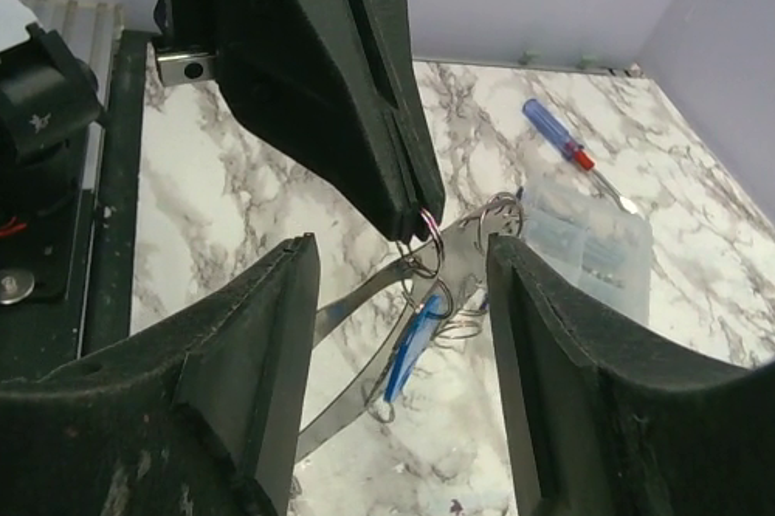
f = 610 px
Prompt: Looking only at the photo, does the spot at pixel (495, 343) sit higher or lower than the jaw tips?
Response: The spot at pixel (495, 343) is lower in the photo.

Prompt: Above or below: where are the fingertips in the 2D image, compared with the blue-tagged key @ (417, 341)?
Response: In the 2D image, the fingertips are above the blue-tagged key @ (417, 341).

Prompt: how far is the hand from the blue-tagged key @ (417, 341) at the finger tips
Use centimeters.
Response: Close to 4.6 cm.

